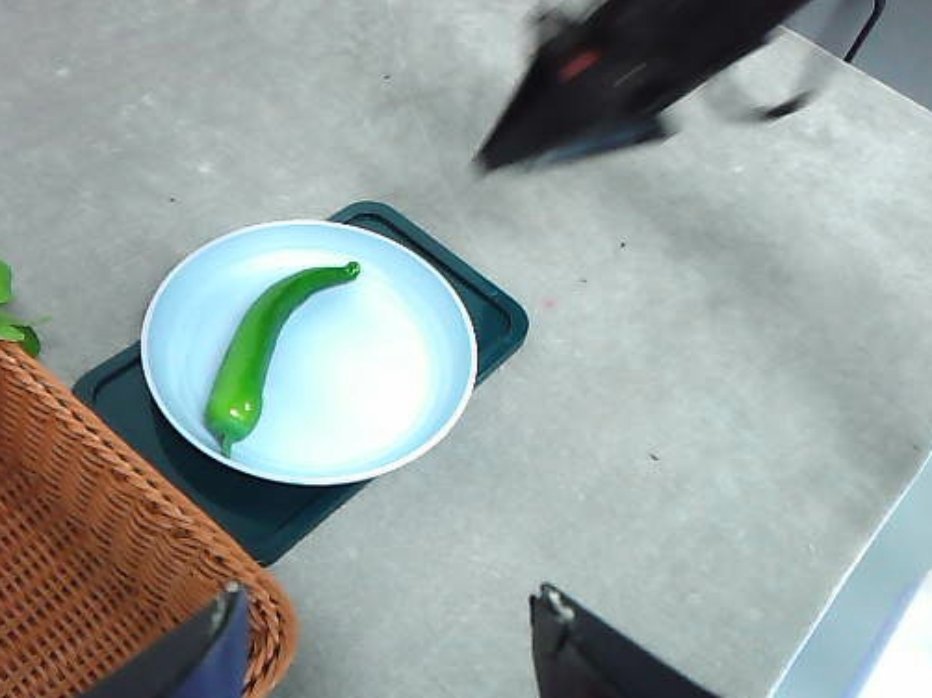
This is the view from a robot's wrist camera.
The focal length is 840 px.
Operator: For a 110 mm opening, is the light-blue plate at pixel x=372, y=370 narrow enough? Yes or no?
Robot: no
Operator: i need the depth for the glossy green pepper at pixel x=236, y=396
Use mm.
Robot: 473 mm or so.
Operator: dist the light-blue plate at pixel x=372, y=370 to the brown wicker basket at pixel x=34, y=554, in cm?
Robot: That's roughly 22.2 cm.
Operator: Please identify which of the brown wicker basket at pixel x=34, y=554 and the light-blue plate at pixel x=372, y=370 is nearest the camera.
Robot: The brown wicker basket is nearer.
